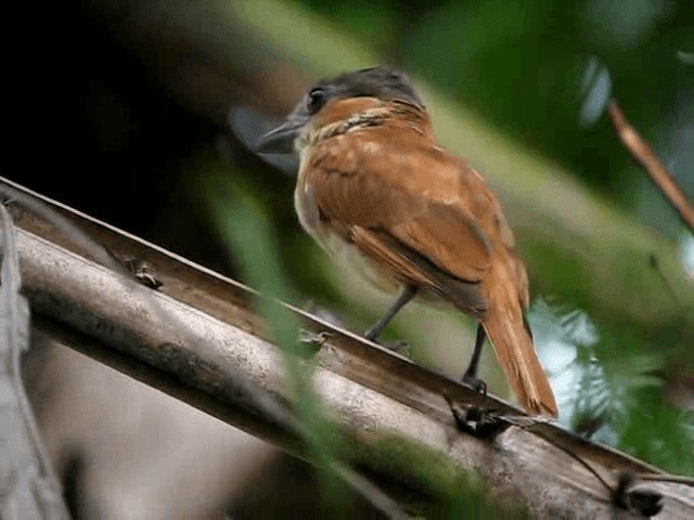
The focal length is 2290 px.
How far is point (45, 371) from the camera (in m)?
0.660
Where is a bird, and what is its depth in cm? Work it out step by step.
Position in the image: (410, 216)
Opposite edges: (309, 89), (556, 414)
Span in pixels = sqrt((556 - 309)^2 + (414 - 89)^2) = 408 px
Real span: about 13.8 cm
Distance = focal length * real span / span in pixels = 2290 * 13.8 / 408 = 77.5 cm
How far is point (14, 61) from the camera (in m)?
0.808
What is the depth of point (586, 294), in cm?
66.3
